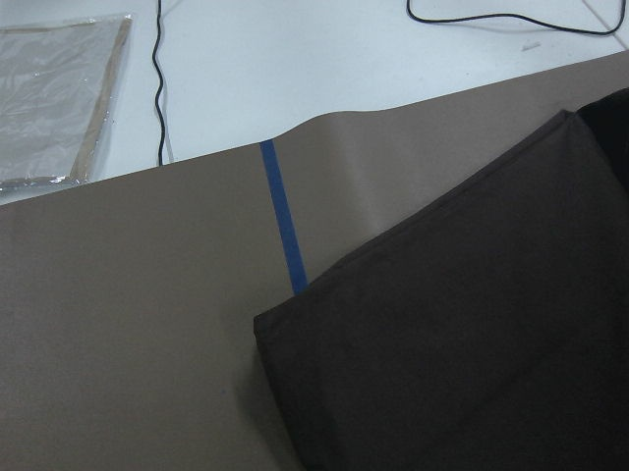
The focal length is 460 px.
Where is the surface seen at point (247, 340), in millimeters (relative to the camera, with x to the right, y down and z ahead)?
(-40, 61, 273)

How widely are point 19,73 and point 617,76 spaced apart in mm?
652

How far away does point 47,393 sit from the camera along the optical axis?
269mm

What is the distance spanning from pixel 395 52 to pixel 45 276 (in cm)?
43.3

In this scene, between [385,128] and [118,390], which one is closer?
[118,390]

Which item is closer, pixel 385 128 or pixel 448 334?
pixel 448 334

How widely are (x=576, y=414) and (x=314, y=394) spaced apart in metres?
0.132

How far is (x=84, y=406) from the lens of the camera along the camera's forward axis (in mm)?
263

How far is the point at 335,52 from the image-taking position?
0.546m

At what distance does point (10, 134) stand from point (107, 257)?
12.62 inches

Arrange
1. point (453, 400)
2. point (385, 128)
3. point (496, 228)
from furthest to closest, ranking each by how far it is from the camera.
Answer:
point (385, 128)
point (496, 228)
point (453, 400)

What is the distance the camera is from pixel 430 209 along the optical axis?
296 millimetres

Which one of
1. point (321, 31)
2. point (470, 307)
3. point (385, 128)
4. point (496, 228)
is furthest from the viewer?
point (321, 31)

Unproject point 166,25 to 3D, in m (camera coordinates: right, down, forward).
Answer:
(-0.196, -0.283, 0.604)

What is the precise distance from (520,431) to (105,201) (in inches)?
11.95

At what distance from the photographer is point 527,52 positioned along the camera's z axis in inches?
20.24

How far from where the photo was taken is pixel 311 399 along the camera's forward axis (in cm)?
24.0

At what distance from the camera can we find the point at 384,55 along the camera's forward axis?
1.755ft

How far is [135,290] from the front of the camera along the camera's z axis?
0.296 m

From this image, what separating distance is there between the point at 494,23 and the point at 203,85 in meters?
0.354

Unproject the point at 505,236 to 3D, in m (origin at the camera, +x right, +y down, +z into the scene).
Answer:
(0.119, -0.001, 0.286)

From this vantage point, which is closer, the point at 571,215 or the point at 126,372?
the point at 126,372

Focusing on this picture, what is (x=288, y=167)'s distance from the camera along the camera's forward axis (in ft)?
1.096
